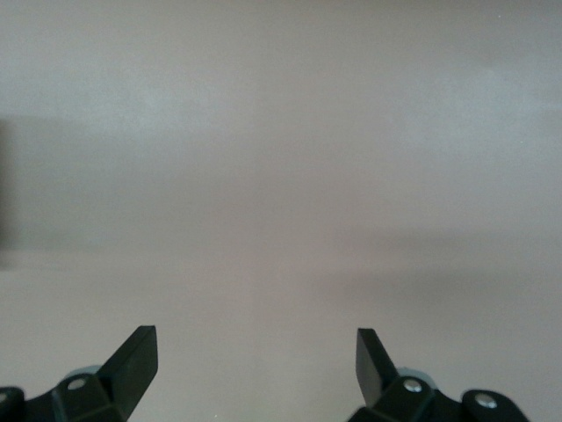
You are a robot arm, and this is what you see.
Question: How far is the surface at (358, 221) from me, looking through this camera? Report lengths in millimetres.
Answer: The camera sees the surface at (358, 221) at a depth of 543 millimetres.

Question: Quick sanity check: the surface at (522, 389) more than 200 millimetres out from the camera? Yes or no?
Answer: yes

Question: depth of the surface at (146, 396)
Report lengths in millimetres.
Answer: The surface at (146, 396) has a depth from the camera of 586 millimetres.

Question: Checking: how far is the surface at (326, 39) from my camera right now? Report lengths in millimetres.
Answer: The surface at (326, 39) sits 504 millimetres from the camera.

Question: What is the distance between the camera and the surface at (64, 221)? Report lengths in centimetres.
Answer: The surface at (64, 221) appears at a camera distance of 54.3 centimetres.

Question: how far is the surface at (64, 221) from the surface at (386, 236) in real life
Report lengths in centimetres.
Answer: Measured point to point, the surface at (386, 236) and the surface at (64, 221) are 51.9 centimetres apart.

